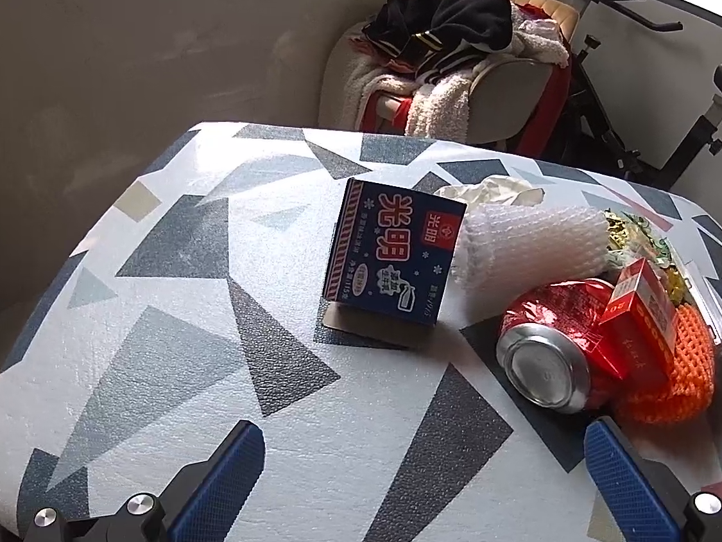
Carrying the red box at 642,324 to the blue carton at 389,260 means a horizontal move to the left in the frame.
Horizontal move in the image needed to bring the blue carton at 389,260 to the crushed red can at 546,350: right.
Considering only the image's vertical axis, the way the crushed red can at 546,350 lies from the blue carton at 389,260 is down.
